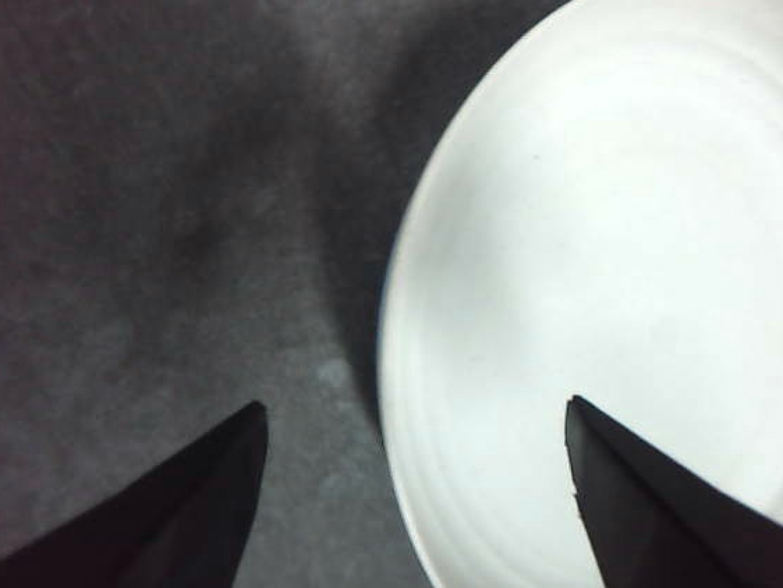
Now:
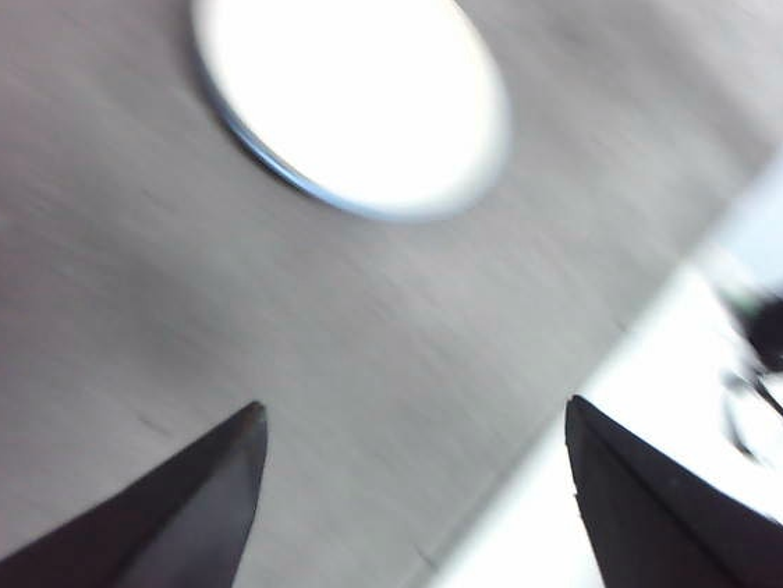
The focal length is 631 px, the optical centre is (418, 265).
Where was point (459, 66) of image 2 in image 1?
out of view
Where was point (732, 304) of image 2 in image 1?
out of view
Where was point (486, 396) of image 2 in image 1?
out of view
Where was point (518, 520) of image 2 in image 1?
out of view
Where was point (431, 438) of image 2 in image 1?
out of view
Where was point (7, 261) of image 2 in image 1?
out of view
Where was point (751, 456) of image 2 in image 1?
out of view
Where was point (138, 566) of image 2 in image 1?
on the gripper
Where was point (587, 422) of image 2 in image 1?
on the gripper
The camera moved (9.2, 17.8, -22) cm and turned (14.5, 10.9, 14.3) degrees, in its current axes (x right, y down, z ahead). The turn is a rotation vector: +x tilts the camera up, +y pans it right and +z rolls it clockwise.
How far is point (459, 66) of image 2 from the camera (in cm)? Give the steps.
In image 1: out of view, so can't triangulate
Depth ≈ 47.7 cm
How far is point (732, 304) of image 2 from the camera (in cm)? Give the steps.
In image 1: out of view, so can't triangulate
Depth ≈ 52.7 cm
